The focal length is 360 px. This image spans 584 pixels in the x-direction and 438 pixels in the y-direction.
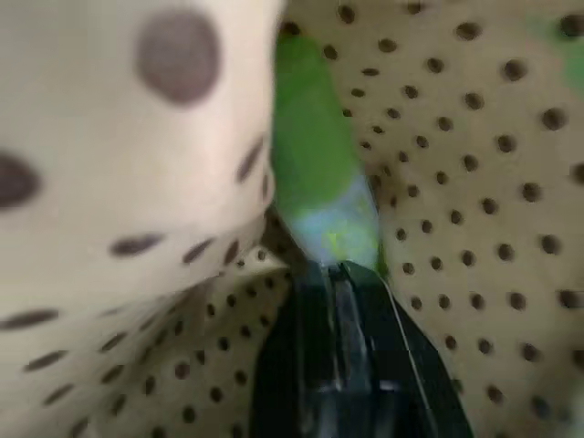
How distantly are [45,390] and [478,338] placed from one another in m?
0.10

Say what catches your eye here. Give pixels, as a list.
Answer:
- green marker [314, 154]

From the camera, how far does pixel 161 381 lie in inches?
3.78

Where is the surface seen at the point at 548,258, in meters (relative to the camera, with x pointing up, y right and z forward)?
(-0.009, 0.059, 0.080)

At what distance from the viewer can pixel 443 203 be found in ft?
0.32

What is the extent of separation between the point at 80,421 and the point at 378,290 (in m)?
0.07

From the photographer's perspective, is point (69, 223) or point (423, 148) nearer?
point (69, 223)

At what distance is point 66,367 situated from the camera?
0.205ft

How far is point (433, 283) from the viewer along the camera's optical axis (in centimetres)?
10.0

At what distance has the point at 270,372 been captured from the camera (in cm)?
6.2

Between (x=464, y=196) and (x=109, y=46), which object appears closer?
(x=109, y=46)

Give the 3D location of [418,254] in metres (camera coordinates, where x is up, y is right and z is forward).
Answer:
(-0.010, 0.038, 0.102)

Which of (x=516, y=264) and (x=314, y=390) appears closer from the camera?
(x=314, y=390)

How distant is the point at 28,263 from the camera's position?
51 mm

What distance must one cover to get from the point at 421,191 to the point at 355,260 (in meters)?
0.03

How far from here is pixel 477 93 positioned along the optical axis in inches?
3.01

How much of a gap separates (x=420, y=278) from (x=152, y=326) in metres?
0.07

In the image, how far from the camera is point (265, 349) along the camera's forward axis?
6.6cm
